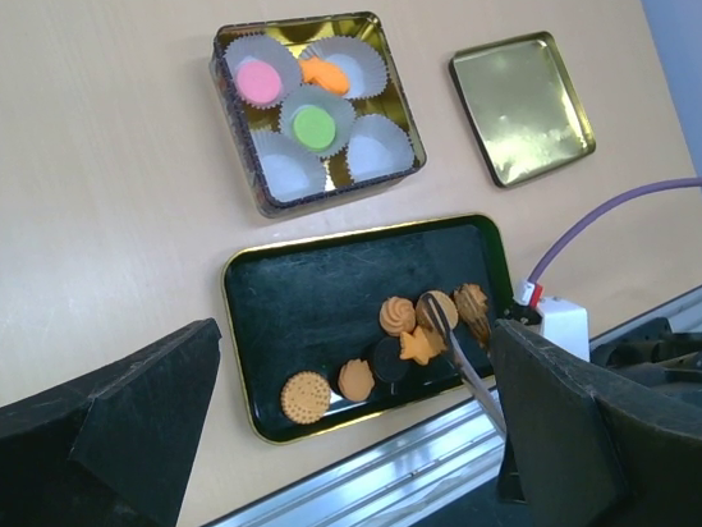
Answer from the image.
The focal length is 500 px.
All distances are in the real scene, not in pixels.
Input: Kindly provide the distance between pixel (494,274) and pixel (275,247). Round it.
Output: 10 inches.
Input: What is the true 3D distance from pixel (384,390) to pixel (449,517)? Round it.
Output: 6 inches.
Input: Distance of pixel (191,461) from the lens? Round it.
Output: 5 inches.
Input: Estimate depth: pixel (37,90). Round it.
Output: 17 inches.
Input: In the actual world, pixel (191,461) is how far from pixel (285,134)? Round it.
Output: 16 inches.
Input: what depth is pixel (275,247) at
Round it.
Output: 19 inches.
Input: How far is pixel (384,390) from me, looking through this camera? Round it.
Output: 20 inches.
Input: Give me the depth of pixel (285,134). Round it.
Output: 19 inches.
